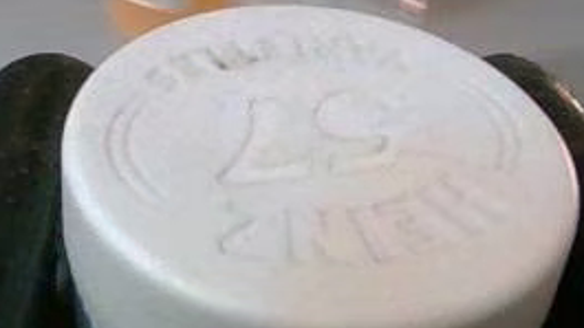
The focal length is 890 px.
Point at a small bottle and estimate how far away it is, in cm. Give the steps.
Location: (320, 210)
Endpoints: (79, 306), (544, 309)
Size in pixels = sqrt((544 - 79)**2 + (309 - 306)**2) = 465 px
Real size ~ 3.1 cm
Depth = focal length * real size / size in pixels = 890 * 3.1 / 465 = 5.9 cm
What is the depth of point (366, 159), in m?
0.064
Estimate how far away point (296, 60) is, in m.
0.073
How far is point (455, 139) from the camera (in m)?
0.066
